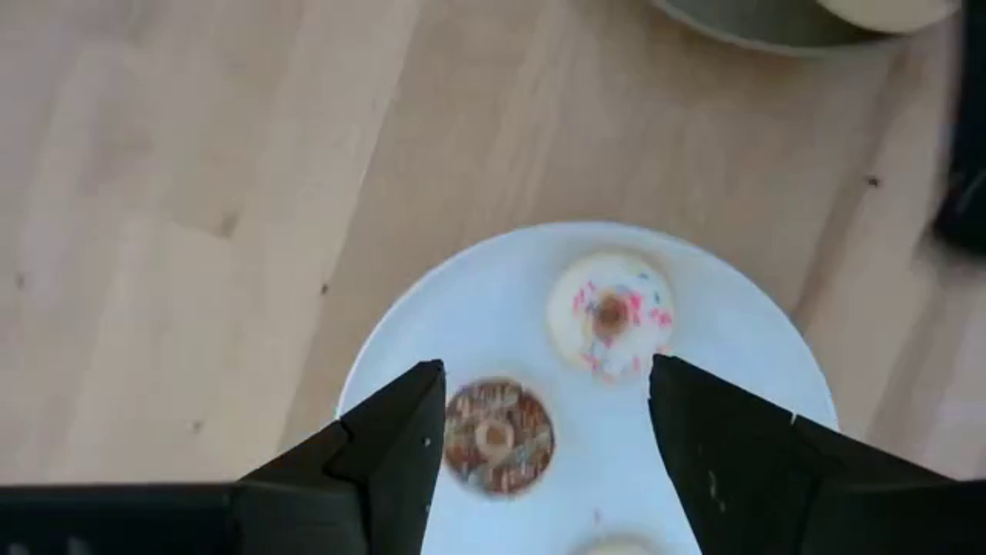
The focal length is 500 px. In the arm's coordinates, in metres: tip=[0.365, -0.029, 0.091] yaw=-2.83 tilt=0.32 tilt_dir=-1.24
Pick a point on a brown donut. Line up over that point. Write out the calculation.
Brown donut: at (496, 437)
Spot straight below the gripper: (523, 320)
Error right in the image ~ -0.011 m
Error up in the image ~ -0.044 m
Image right, in the arm's axes = (cos(yaw), sin(yaw)) = (cos(-2.83), sin(-2.83)) = (-0.952, -0.307)
Image up, in the arm's axes = (-sin(yaw), cos(yaw)) = (0.307, -0.952)
Move = error right * image right + error up * image up = -0.011 * (-0.952, -0.307) + (-0.044) * (0.307, -0.952) = (-0.003, 0.045) m
New position = tip + move = (0.365, -0.029) + (-0.003, 0.045) = (0.362, 0.016) m
Length of the move = sqrt((-0.003)**2 + 0.045**2) = 0.045 m
Already lined up (within 0.02 m)? 0.045 >= 0.02, so no
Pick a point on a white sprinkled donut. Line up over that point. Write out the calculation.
White sprinkled donut: at (612, 315)
Spot straight below the gripper: (523, 320)
Error right in the image ~ 0.034 m
Error up in the image ~ 0.004 m
Image right, in the arm's axes = (cos(yaw), sin(yaw)) = (cos(-2.83), sin(-2.83)) = (-0.952, -0.307)
Image up, in the arm's axes = (-sin(yaw), cos(yaw)) = (0.307, -0.952)
Move = error right * image right + error up * image up = 0.034 * (-0.952, -0.307) + 0.004 * (0.307, -0.952) = (-0.031, -0.014) m
New position = tip + move = (0.365, -0.029) + (-0.031, -0.014) = (0.334, -0.043) m
Length of the move = sqrt((-0.031)**2 + (-0.014)**2) = 0.034 m
Already lined up (within 0.02 m)? 0.034 >= 0.02, so no
